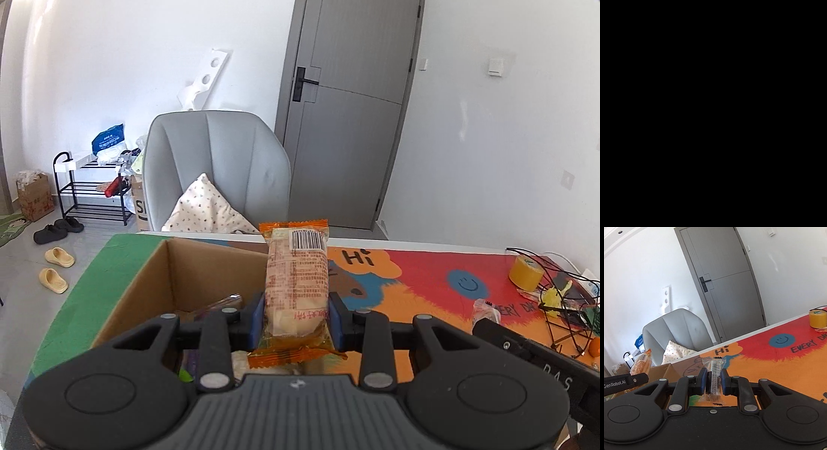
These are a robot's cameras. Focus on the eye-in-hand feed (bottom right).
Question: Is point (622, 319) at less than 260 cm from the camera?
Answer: yep

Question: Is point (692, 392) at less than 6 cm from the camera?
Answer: nope

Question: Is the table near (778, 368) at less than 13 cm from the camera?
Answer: nope

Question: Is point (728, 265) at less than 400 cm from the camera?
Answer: yep

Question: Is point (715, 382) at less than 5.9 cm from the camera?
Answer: nope

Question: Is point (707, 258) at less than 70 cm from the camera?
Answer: nope

